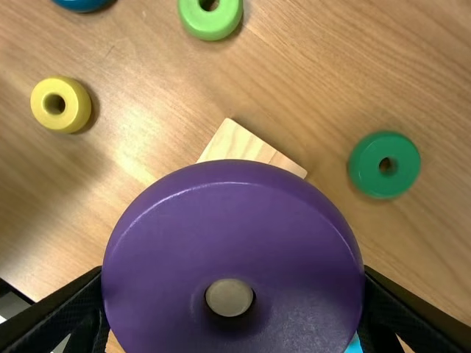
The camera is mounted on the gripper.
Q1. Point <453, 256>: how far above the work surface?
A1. About 0.0 cm

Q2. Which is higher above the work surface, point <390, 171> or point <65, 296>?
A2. Point <65, 296>

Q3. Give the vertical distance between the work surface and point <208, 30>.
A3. About 1.9 cm

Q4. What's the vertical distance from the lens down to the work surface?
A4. About 26.1 cm

